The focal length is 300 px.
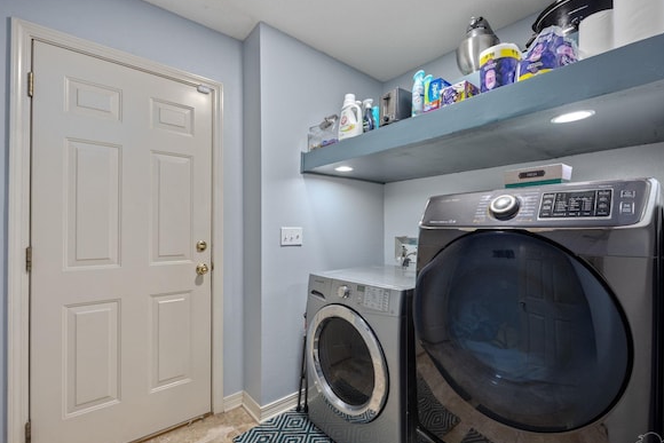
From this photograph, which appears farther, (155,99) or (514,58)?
(155,99)

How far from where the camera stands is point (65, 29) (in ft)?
4.78

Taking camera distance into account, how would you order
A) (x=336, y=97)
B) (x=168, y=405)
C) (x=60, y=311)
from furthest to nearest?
(x=336, y=97) → (x=168, y=405) → (x=60, y=311)

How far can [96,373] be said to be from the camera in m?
1.48

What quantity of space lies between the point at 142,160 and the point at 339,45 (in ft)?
4.70

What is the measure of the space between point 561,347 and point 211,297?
1.71m

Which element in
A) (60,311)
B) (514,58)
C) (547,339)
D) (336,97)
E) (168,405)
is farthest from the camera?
(336,97)

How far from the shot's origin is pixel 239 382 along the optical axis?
6.36 feet

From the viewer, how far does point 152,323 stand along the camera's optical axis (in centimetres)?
164

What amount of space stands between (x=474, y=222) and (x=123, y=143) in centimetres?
172

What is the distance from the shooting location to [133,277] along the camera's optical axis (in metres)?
1.59

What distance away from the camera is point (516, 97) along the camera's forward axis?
1.01 metres

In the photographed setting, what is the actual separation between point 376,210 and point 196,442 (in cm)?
185

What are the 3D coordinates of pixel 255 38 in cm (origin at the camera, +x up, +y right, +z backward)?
(113, -47, -188)

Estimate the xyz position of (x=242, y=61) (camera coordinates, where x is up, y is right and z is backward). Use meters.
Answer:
(1.07, -0.60, -2.02)

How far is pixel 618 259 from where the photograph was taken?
2.33 ft

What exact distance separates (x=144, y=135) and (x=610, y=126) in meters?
2.12

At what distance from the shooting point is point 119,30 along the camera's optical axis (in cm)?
160

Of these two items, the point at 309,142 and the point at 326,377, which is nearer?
the point at 326,377

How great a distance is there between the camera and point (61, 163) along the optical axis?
142 centimetres

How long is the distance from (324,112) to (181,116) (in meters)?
0.91

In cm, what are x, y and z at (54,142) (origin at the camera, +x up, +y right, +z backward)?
(37, -129, -140)

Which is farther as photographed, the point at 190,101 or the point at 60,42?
the point at 190,101
